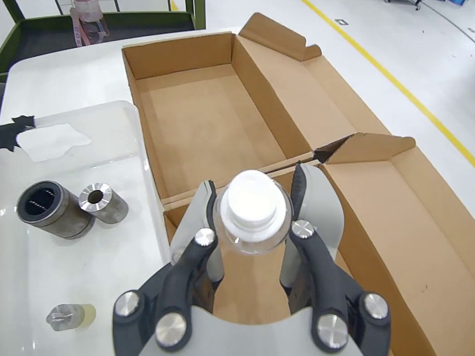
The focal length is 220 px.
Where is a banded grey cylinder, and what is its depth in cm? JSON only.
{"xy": [97, 199], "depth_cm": 26.6}
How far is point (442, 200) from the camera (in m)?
0.37
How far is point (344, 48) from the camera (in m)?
1.80
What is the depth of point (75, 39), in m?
0.75
